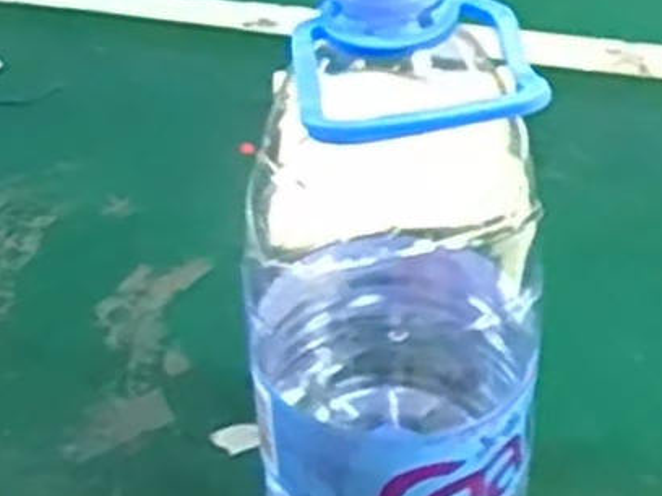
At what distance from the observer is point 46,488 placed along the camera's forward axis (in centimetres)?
52.2

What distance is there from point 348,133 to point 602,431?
26.7 cm

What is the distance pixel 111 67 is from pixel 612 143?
1.039ft

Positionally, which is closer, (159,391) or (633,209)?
(159,391)

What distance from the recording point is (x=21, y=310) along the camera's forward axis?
61.0cm

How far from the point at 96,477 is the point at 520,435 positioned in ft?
0.64

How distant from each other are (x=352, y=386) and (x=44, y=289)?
0.687 feet

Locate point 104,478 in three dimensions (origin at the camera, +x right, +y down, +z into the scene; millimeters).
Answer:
(-98, 100, 524)

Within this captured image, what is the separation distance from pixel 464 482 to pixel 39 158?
1.256 ft

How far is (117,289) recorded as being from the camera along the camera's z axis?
0.61 m

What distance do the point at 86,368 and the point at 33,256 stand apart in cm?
9.5

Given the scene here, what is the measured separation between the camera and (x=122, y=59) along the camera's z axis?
77.9cm

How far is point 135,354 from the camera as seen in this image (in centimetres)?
57.8

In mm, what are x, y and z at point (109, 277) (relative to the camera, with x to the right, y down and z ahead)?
(-115, 16, 621)

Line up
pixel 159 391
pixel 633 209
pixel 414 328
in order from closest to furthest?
pixel 414 328, pixel 159 391, pixel 633 209

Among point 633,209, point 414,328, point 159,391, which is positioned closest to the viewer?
point 414,328

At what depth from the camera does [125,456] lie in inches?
20.97

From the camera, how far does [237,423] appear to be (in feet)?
1.78

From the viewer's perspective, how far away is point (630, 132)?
69.4 centimetres

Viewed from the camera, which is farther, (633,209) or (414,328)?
(633,209)

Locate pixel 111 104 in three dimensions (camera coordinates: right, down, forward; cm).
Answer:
(-13.6, -8.9, 74.2)

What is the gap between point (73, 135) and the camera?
726 mm

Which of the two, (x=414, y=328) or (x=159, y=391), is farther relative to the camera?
(x=159, y=391)
